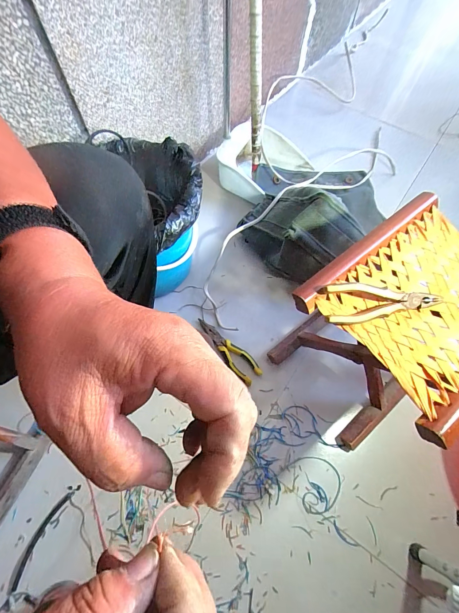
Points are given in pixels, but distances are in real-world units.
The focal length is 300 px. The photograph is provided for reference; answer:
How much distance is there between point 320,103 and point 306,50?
214 mm

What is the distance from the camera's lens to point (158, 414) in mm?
619

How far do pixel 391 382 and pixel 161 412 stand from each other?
493 millimetres

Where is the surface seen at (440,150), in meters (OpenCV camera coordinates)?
(0.682, -0.503, 0.954)

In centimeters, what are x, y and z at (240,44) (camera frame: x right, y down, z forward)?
(3.2, -73.2, 82.4)

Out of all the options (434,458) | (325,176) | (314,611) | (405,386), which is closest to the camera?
(405,386)

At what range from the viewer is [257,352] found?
0.677 metres

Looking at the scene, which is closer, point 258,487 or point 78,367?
point 78,367

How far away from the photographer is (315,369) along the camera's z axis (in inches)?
26.00

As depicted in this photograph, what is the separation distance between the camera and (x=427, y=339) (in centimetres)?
39.0

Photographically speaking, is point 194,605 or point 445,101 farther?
point 445,101

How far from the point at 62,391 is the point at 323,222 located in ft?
1.829

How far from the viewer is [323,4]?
92.4 centimetres

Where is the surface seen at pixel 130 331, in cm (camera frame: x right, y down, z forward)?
(-4.4, 1.1, 13.2)

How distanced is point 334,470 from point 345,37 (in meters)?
1.483

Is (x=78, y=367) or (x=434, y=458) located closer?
(x=78, y=367)

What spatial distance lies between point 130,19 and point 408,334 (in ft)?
2.501

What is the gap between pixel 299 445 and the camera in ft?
1.935

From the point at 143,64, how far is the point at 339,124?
690 millimetres

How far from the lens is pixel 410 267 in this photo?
0.437m

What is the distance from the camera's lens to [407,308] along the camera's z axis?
408mm

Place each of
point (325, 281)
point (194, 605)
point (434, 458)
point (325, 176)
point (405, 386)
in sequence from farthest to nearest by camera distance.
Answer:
point (325, 176) > point (434, 458) > point (325, 281) > point (405, 386) > point (194, 605)

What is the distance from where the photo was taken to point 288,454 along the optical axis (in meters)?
0.584
